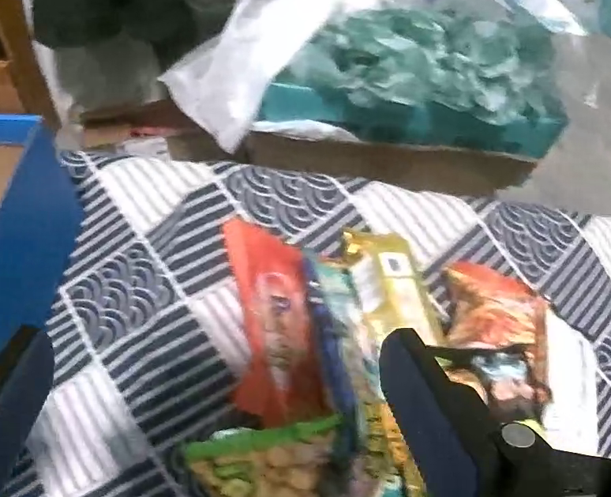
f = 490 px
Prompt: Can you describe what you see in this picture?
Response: Several colourful snack packets lie on a navy and white patterned cloth between and around my dark gripper fingers, with a blue container at the left and a teal box of pale green, ruffled things partly covered in plastic in the background.

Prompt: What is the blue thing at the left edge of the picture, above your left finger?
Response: Part of a blue box or bin

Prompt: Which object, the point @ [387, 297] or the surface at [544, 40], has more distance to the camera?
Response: surface at [544, 40]

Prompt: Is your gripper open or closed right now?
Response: Open

